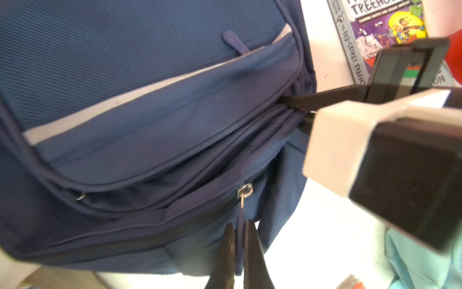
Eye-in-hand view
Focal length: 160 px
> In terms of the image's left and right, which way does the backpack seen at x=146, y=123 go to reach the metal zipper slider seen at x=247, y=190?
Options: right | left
right
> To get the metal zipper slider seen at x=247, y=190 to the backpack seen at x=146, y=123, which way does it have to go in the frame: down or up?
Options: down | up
up
